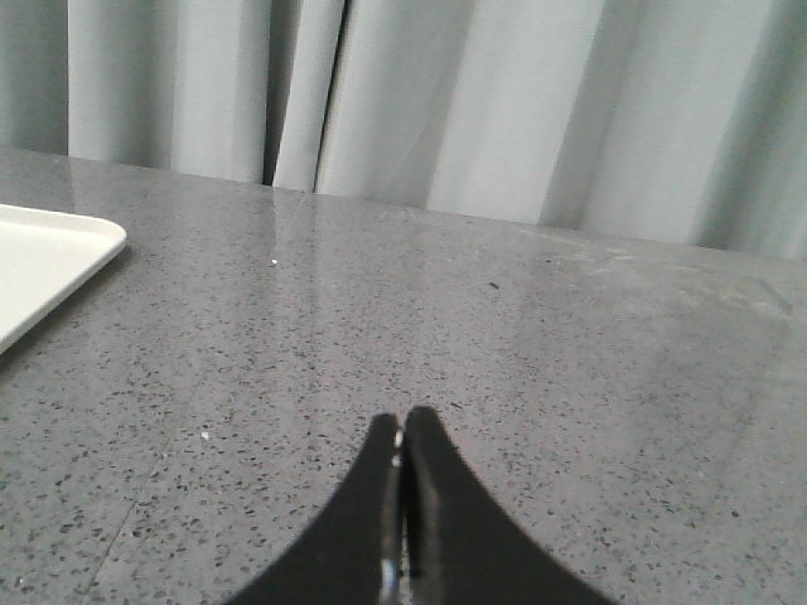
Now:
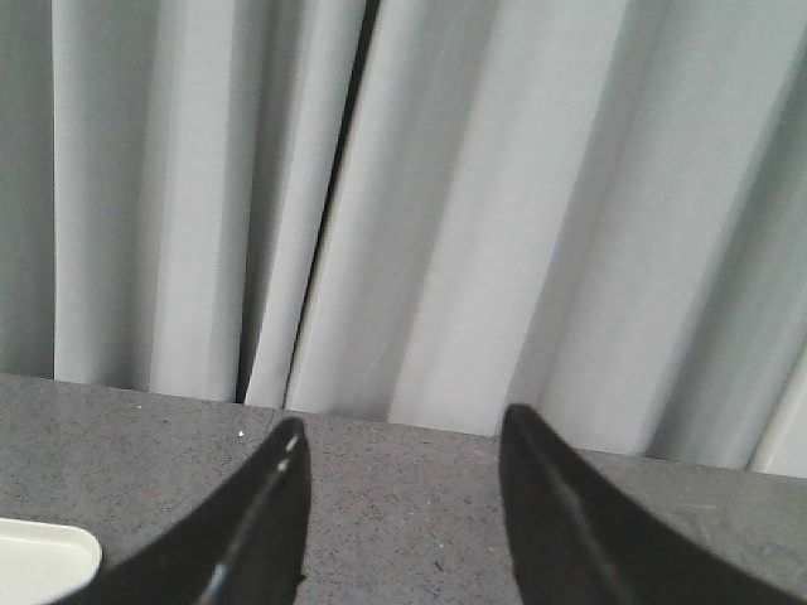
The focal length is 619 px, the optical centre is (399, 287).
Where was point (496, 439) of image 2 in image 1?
[541, 225]
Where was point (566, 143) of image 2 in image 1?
out of view
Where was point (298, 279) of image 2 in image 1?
[327, 27]
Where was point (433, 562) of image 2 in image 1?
[487, 283]
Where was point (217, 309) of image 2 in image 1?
[241, 65]
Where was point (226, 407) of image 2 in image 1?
[252, 187]
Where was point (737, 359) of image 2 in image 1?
[800, 135]
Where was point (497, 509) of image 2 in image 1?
[551, 261]
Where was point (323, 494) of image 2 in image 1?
[363, 239]
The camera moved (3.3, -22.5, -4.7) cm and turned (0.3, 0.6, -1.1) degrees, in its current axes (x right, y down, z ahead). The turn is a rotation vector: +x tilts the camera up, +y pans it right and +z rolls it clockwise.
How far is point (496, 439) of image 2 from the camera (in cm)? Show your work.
Match in image 1: (541, 225)
Lens distortion: small
Corrected for the turn = (541, 225) rotated by (-0.3, -0.6, 1.1) degrees = (535, 231)
Disparity in y = 231 − 439 = -208 px
Pixels from centre = 231 − 287 = -56 px
Depth = (focal length × move down − pixels from centre × move ahead) ÷ disparity = (619 × (-22.5) − (-56) × (-4.7)) ÷ (-208) = (-13927.5 − 263.2) ÷ (-208) = -14190.7 ÷ (-208) = 68.2 cm
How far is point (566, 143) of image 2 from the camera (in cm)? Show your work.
Match in image 1: out of view, so can't triangulate
Depth ≈ 57.5 cm
